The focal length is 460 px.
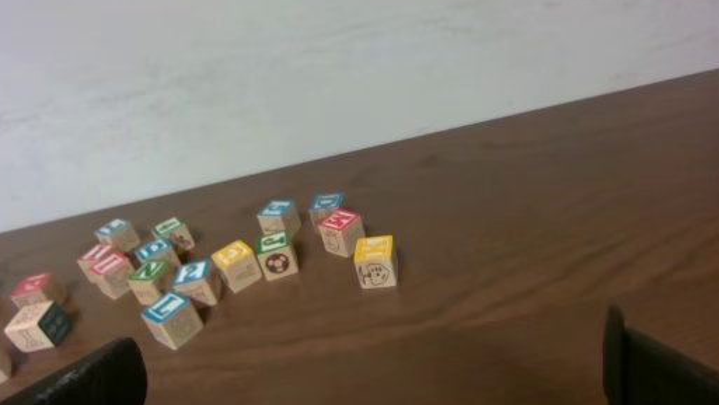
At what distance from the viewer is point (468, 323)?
31.9cm

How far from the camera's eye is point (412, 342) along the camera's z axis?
315 mm

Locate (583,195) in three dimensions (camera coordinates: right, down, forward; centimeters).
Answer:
(21.1, -0.6, 42.3)

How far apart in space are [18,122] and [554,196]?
63.8 cm

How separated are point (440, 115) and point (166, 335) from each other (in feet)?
1.412

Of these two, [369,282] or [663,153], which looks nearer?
[369,282]

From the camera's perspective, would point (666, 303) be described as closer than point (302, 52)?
Yes

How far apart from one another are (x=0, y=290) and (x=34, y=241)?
0.106 metres

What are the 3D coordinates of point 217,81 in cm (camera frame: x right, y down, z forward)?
(-17.5, -15.0, 57.0)

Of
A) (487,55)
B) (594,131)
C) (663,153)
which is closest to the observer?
(663,153)

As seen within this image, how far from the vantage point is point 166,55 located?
55.0 centimetres

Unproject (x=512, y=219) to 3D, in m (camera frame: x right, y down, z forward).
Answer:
(0.140, 0.015, 0.413)

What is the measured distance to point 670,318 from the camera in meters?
0.284

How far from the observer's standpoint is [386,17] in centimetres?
54.9

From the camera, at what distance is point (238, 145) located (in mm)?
611

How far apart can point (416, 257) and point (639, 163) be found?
254 mm

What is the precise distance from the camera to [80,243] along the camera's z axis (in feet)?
1.851

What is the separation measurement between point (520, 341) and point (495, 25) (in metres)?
0.416

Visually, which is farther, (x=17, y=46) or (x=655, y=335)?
(x=17, y=46)

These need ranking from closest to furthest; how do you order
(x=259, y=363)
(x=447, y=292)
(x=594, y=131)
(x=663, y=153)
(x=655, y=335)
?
(x=655, y=335)
(x=259, y=363)
(x=447, y=292)
(x=663, y=153)
(x=594, y=131)

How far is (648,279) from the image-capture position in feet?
1.038

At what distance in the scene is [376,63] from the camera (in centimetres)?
57.4

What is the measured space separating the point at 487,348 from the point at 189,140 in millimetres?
468
